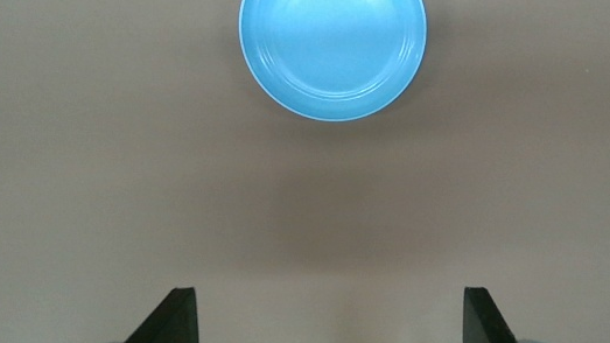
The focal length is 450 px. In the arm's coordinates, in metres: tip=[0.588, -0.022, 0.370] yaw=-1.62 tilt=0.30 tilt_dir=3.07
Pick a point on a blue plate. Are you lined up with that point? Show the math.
Blue plate: pixel (335, 21)
Going straight down, the gripper lands at: (352, 57)
Gap right in the picture ≈ -0.018 m
Gap up in the picture ≈ 0.040 m
Picture right, in the arm's axes = (cos(yaw), sin(yaw)) = (cos(-1.62), sin(-1.62)) = (-0.049, -0.999)
Picture up, in the arm's axes = (-sin(yaw), cos(yaw)) = (0.999, -0.049)
Move = gap right × picture right + gap up × picture up = -0.018 × (-0.049, -0.999) + 0.040 × (0.999, -0.049) = (0.041, 0.016) m
New position = tip + move = (0.588, -0.022) + (0.041, 0.016) = (0.629, -0.006) m
Length of the move = √(0.041² + 0.016²) = 0.044 m
Lined up (within 0.02 m)? 0.044 ≥ 0.02, so no
